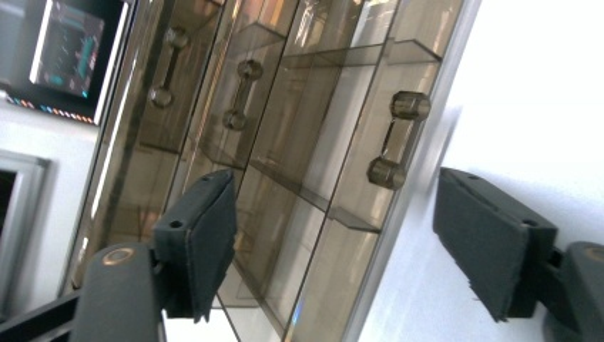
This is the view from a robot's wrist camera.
Does the gap between the lens and pixel 566,52 exceed 2 inches? Write 1 for yes and 0 for no.
1

What is the distance between the camera and pixel 197,305? In inches, please. Answer in a sentence.
The scene depth at pixel 197,305 is 2.7 inches.

Quick one: depth of pixel 101,33? In inches, please. Answer in a sentence.
Pixel 101,33 is at a depth of 51.8 inches.

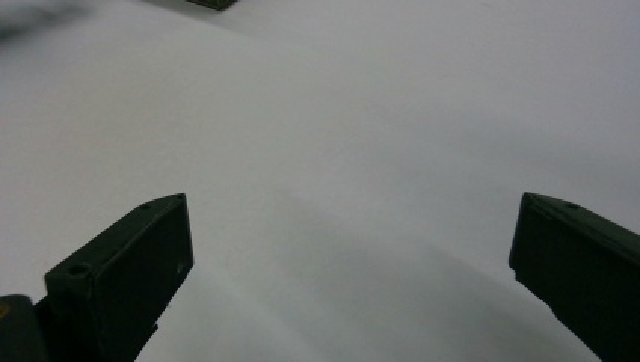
Does the gap between the lens and pixel 109,109 exceed 13 inches? Write 1 for yes and 0 for no.
0

What is the distance between the camera and pixel 542,74? In inches, please. Answer in a sentence.
The scene depth at pixel 542,74 is 6.7 inches.

Quick one: depth of pixel 565,97? In inches, please. Answer in a sentence.
Pixel 565,97 is at a depth of 6.3 inches.

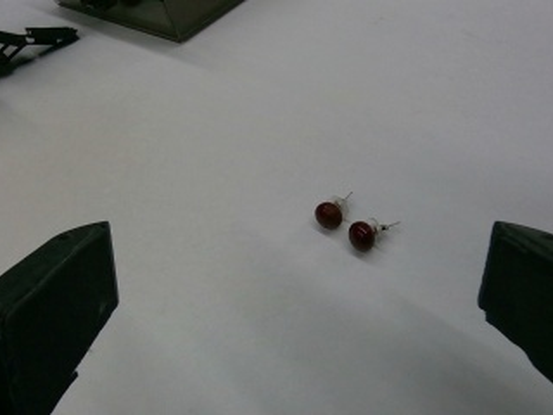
Does the gap between the lens and pixel 370,51 exceed 6.2 inches? Write 1 for yes and 0 for no.
1

What is the distance between the camera and pixel 244,101? In inches, please. Answer in a sentence.
The scene depth at pixel 244,101 is 8.8 inches.

Quick one: depth of pixel 203,348? In inches, please. Answer in a sentence.
Pixel 203,348 is at a depth of 5.2 inches.

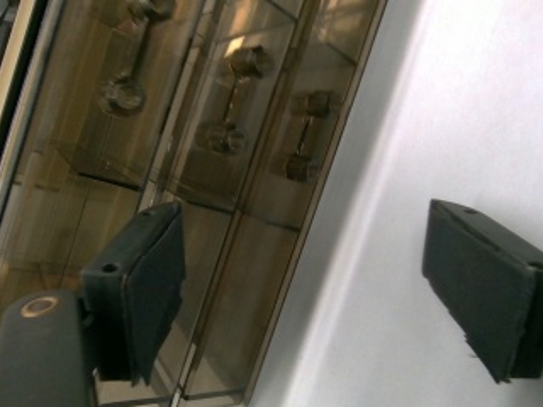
Does the gap between the lens and pixel 262,316 exceed 3 inches? Write 1 for yes and 0 for no.
1

What is the distance between the camera and pixel 99,116? In inches, please. Answer in a sentence.
The scene depth at pixel 99,116 is 3.8 inches.

Quick one: depth of pixel 41,151? In inches, please. Answer in a sentence.
Pixel 41,151 is at a depth of 3.6 inches.

